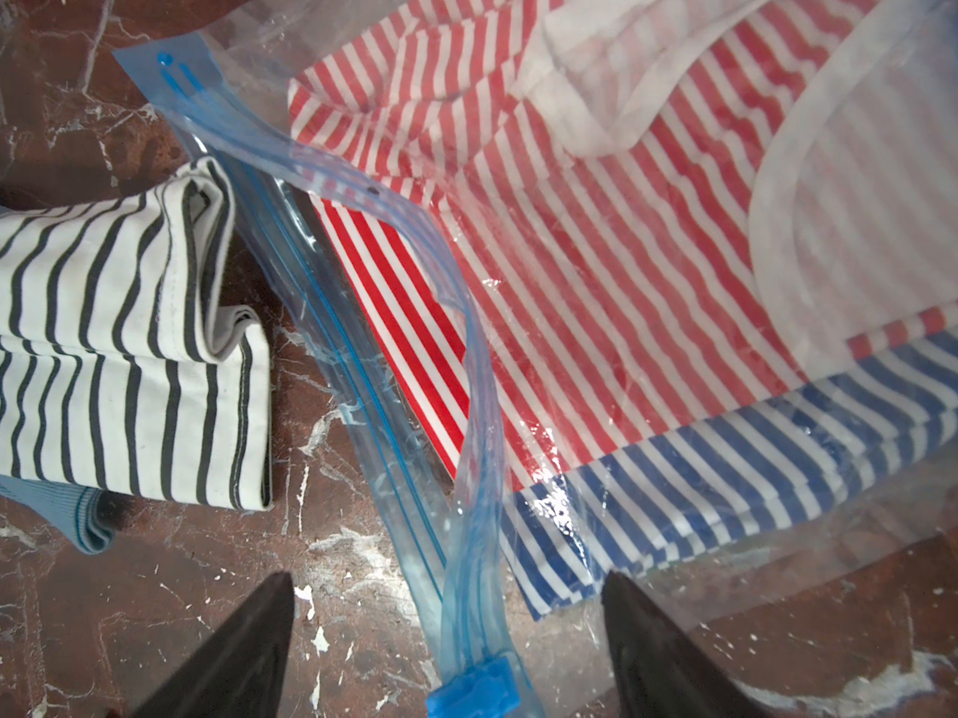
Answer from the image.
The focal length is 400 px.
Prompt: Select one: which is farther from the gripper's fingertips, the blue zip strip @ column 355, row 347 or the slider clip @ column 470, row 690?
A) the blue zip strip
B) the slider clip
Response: A

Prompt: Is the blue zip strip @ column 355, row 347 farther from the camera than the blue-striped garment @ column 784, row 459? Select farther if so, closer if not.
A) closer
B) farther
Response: B

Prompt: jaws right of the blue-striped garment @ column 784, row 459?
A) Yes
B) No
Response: B

